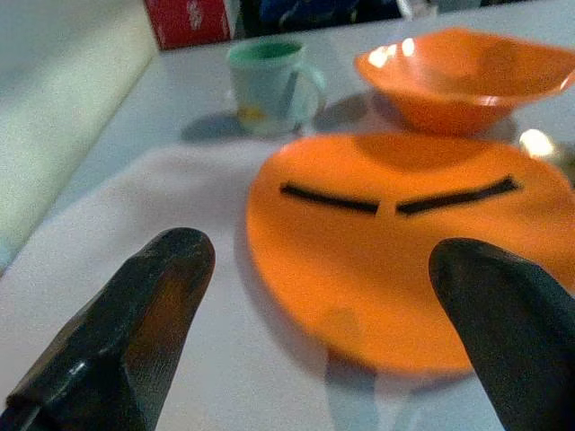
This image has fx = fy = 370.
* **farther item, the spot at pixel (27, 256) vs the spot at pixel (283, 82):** the spot at pixel (283, 82)
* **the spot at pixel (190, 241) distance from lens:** 3.5 in
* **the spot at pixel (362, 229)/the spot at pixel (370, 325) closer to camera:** the spot at pixel (370, 325)
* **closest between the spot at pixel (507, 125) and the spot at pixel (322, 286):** the spot at pixel (322, 286)
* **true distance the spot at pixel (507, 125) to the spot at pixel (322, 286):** 10.6 in
